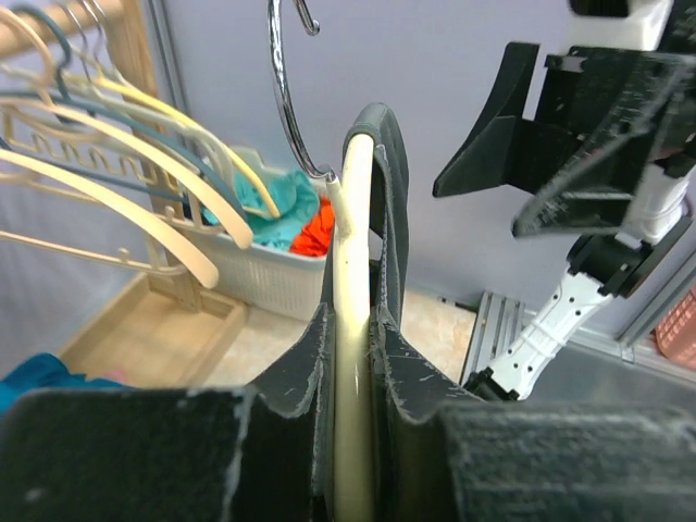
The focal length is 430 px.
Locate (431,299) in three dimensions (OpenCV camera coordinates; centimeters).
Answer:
(16.9, 8.2, 92.4)

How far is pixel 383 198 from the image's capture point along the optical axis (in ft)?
0.646

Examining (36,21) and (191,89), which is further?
(191,89)

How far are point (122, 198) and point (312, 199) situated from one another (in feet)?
1.882

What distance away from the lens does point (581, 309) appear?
564mm

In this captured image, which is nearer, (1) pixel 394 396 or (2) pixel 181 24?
(1) pixel 394 396

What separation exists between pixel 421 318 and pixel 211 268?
1.846ft

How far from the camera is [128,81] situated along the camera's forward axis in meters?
0.485

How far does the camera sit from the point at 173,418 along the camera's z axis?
3.3cm

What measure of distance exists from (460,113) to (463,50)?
10.2 cm

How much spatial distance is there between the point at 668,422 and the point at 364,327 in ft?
0.333

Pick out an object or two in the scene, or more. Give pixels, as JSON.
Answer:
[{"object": "hanger", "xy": [355, 359]}]

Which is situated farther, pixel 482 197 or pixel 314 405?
pixel 482 197

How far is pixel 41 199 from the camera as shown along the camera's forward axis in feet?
2.337

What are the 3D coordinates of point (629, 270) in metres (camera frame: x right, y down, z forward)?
(0.350, 0.011, 0.535)

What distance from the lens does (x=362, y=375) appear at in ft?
0.399

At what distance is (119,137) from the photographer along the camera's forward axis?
414 mm

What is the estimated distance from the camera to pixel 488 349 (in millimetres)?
840
